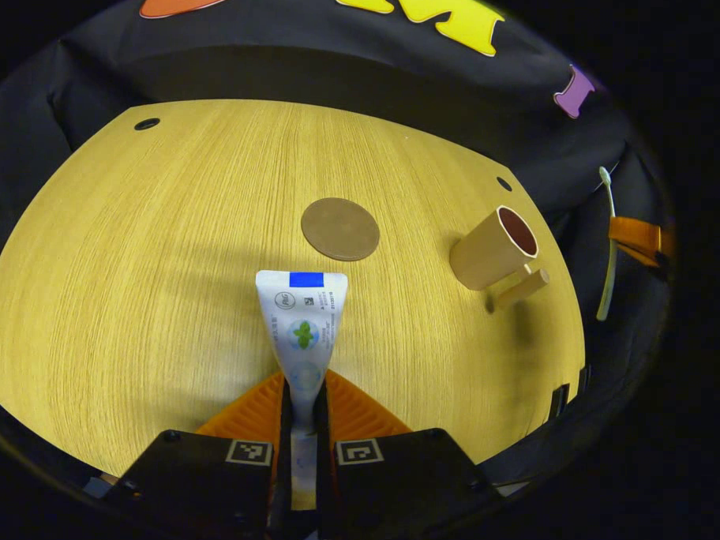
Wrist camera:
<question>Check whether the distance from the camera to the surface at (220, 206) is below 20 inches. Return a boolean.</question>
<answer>true</answer>
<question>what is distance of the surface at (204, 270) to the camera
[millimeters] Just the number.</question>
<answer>175</answer>
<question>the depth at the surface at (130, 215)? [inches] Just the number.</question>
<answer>6.5</answer>
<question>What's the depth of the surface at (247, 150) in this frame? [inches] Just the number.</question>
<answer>9.9</answer>
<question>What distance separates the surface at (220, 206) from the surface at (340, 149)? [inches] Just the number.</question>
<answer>7.4</answer>
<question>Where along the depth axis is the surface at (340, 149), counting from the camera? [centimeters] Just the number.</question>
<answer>30.6</answer>
